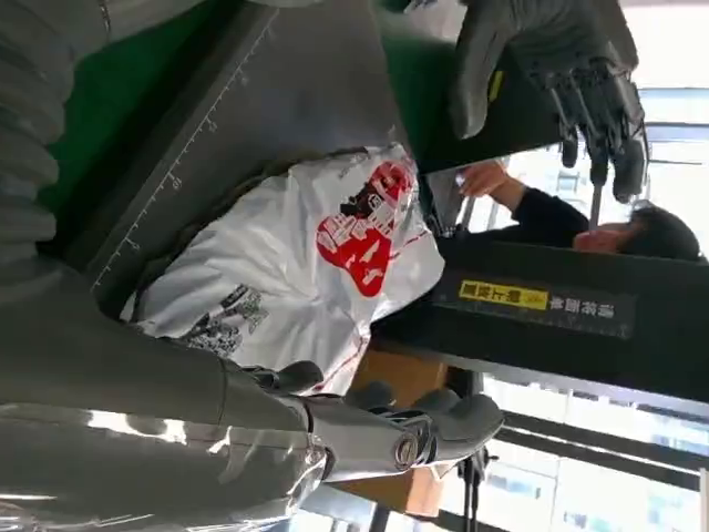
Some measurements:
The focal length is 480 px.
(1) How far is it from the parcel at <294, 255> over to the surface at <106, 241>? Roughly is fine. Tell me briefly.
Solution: ~12 cm
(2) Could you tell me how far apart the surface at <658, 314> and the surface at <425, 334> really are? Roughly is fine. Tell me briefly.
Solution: 23 cm or so.
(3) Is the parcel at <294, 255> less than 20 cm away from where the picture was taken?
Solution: no
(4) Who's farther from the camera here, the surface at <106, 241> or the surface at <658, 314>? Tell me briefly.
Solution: The farther one is the surface at <658, 314>.
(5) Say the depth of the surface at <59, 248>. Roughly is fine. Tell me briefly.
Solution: That's 28 cm.
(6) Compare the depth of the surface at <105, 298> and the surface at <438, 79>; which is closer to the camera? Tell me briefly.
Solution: Should be the surface at <105, 298>.
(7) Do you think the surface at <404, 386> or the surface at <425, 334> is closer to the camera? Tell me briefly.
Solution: The surface at <425, 334> is closer to the camera.
